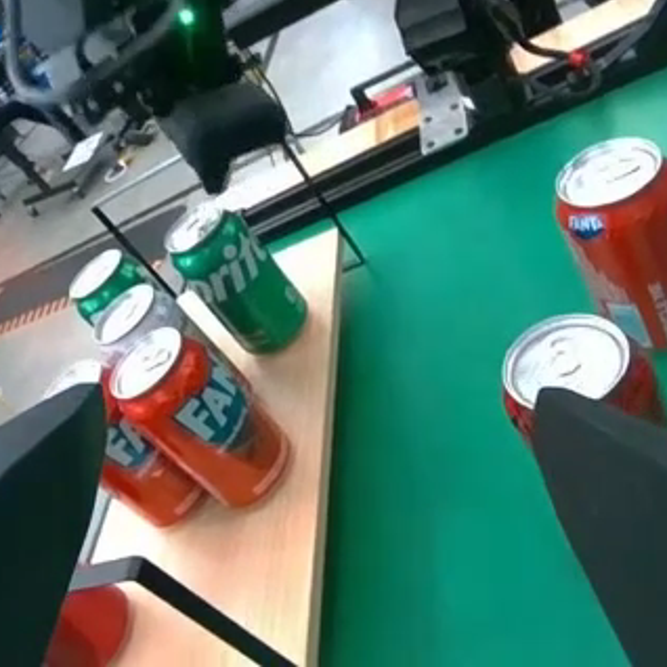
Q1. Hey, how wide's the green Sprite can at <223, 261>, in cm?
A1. I'd put it at 6.2 cm.

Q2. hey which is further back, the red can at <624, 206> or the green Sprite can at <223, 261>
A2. The more distant is the green Sprite can.

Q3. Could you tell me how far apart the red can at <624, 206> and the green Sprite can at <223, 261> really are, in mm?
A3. That's roughly 269 mm.

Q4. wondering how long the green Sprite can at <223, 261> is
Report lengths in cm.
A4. Approximately 13.2 cm.

